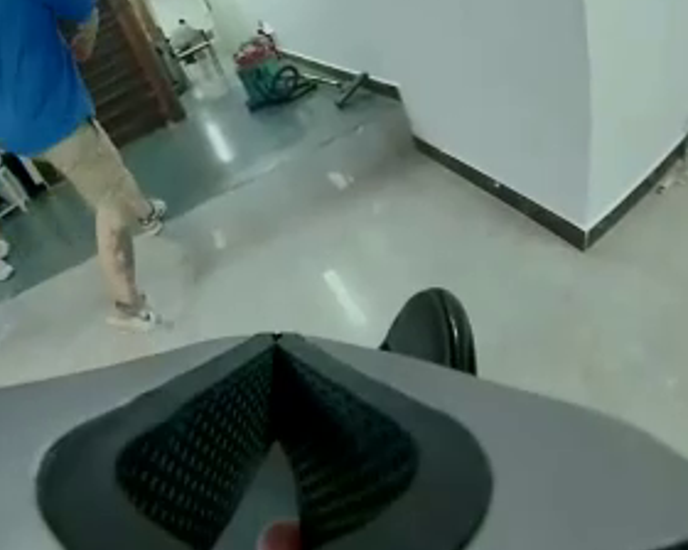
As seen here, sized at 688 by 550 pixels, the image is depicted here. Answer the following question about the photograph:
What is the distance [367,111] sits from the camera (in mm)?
1823

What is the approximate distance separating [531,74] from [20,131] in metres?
1.620

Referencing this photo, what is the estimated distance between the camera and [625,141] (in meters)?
1.009

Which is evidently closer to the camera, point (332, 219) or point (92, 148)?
point (92, 148)

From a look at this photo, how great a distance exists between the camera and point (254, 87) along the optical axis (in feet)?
7.453

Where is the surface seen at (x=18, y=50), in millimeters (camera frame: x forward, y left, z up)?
(727, 996, 617)

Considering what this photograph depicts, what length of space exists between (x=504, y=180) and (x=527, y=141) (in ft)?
0.831

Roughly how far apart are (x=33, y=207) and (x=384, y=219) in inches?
115.06

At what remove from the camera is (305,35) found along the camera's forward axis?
2.380 meters

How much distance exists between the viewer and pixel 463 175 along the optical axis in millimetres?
1660

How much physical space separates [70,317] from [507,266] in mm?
2068

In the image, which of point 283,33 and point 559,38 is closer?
point 559,38

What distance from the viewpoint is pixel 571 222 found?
119.7 centimetres

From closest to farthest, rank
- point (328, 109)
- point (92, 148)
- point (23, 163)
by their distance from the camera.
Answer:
point (92, 148)
point (328, 109)
point (23, 163)

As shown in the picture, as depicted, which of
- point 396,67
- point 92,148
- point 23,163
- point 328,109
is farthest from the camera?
point 23,163

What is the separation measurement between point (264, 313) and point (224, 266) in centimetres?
40.4

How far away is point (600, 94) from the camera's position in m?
0.842

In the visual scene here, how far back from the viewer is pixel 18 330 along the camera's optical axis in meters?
1.677

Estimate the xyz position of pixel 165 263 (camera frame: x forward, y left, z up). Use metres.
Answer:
(1.767, 0.880, 0.019)

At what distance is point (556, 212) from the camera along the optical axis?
1234 millimetres

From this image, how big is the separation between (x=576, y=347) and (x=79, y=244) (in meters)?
2.208

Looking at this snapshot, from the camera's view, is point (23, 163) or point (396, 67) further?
point (23, 163)

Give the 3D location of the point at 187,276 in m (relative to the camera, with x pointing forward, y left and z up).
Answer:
(1.762, 0.752, -0.034)
